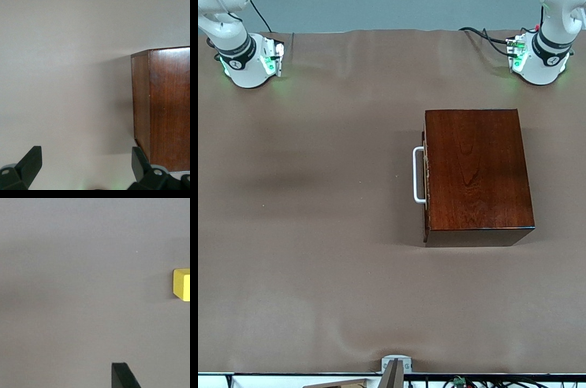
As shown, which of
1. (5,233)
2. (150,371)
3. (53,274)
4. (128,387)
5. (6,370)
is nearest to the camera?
(128,387)

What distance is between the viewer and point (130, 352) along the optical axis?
656 mm

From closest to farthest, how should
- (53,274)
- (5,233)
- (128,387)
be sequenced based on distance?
(128,387) < (5,233) < (53,274)

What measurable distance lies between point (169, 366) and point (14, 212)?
1.444 feet

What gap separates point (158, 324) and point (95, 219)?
9.69 inches

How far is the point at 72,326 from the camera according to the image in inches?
24.49

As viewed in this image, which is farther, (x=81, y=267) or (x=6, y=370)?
(x=6, y=370)

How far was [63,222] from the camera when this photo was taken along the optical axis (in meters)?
0.558

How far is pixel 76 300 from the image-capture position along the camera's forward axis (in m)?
0.607

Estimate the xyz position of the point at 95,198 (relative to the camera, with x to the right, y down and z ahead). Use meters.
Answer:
(0.000, -0.174, 0.554)

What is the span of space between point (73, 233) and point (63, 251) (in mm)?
39

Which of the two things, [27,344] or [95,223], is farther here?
[27,344]

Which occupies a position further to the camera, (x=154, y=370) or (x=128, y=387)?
(x=154, y=370)

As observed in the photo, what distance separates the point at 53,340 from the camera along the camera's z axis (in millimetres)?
625

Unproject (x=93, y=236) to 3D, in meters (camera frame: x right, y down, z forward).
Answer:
(-0.004, -0.107, 0.574)

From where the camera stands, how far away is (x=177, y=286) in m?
0.605

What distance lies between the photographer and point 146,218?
1.899 feet

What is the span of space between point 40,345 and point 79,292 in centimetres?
13.6

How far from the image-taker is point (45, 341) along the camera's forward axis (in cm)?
62.4

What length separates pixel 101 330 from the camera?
0.633 metres

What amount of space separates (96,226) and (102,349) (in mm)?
249

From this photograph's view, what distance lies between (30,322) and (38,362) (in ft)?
0.293

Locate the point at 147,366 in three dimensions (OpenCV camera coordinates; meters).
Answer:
(0.102, 0.148, 0.670)
